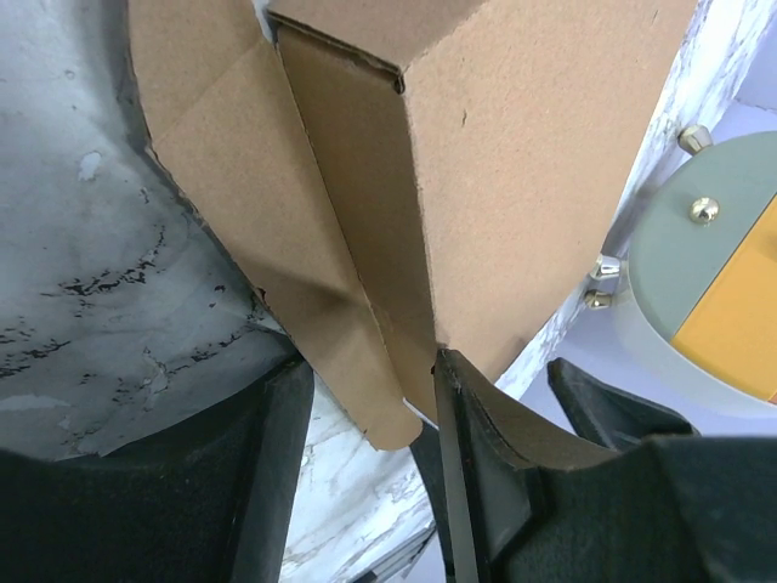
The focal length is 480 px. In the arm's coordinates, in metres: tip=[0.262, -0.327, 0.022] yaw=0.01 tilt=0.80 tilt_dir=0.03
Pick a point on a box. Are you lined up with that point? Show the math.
Box: at (476, 126)
Spot straight below the gripper: (349, 339)
Error right in the image ≈ 0.014 m
Error up in the image ≈ 0.080 m
Image right, in the arm's axes = (cos(yaw), sin(yaw)) = (cos(0.01), sin(0.01)) = (1.000, 0.010)
Image up, in the arm's axes = (-sin(yaw), cos(yaw)) = (-0.010, 1.000)
Move = error right × image right + error up × image up = 0.014 × (1.000, 0.010) + 0.080 × (-0.010, 1.000) = (0.013, 0.080) m
Goal = tip + move = (0.262, -0.327) + (0.013, 0.080) = (0.275, -0.247) m
Distance to move = √(0.013² + 0.080²) = 0.081 m
Lined up (within 0.02 m)? 0.081 ≥ 0.02, so no
